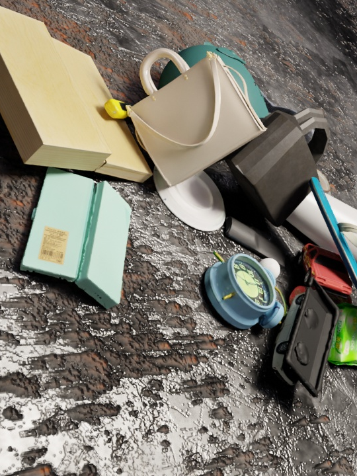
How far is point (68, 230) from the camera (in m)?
0.780
